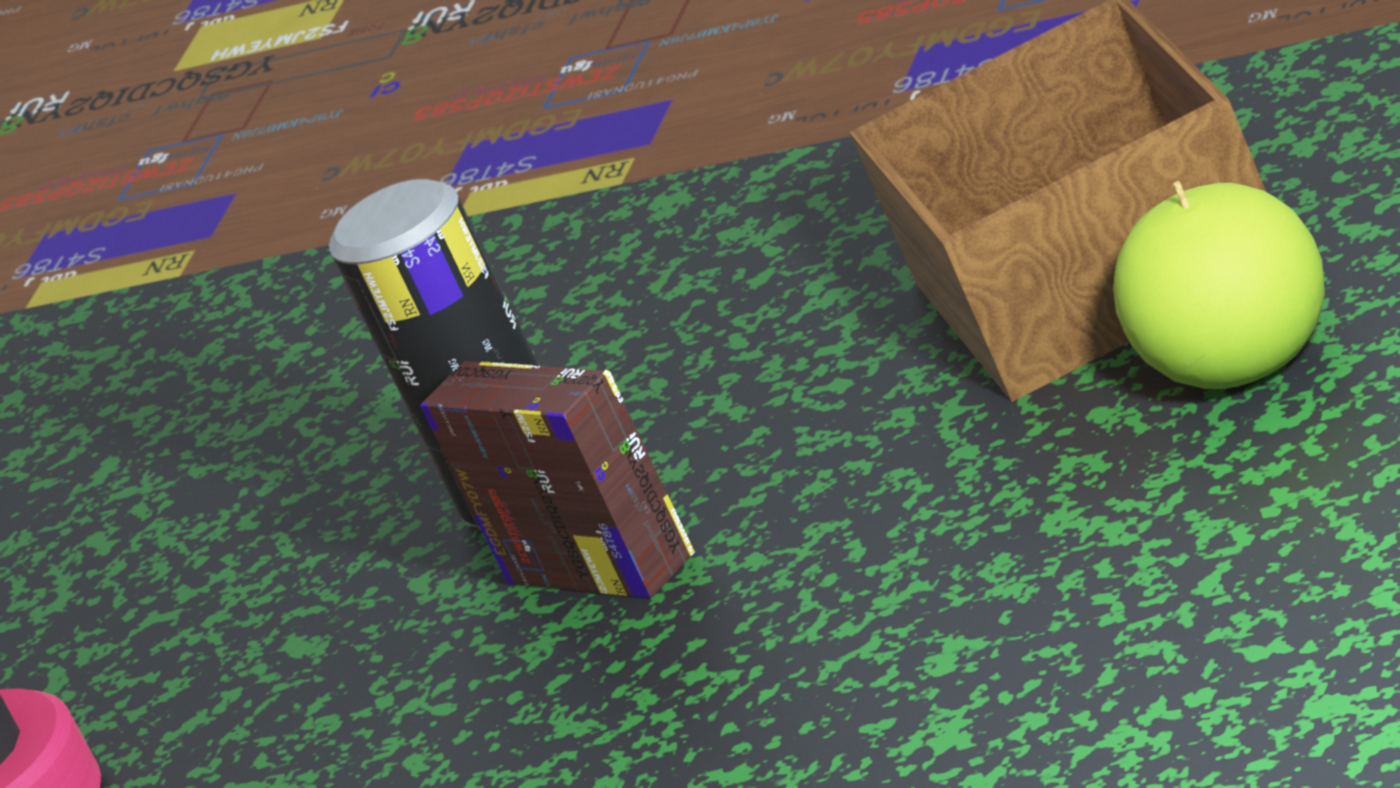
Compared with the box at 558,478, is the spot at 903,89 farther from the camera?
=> yes
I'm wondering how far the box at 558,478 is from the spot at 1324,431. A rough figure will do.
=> ~1 foot
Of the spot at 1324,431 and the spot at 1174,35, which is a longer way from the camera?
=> I think the spot at 1174,35.
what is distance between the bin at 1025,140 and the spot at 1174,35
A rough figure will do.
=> Estimated: 6 feet.
